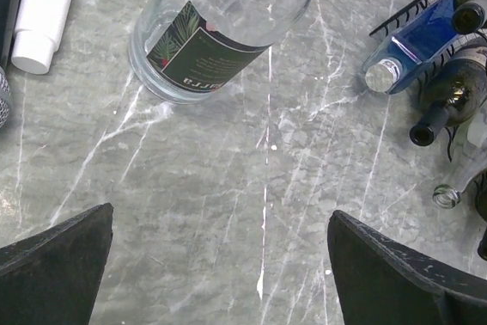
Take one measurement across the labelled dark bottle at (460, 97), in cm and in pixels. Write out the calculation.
Actual size ≈ 7.0 cm
Opposite edges: (436, 76), (475, 111)
Apparent size = √((475 - 436)² + (111 - 76)²) = 52 px
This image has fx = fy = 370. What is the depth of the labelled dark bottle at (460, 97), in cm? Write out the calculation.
Distance = focal length · actual size / apparent size = 370 · 7.0 / 52 = 49.8 cm
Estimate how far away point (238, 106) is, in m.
0.38
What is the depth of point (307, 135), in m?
0.42
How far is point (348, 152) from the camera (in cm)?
45.2
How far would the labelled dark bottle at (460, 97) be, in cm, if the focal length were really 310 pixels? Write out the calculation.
Distance = focal length · actual size / apparent size = 310 · 7.0 / 52 = 41.7 cm
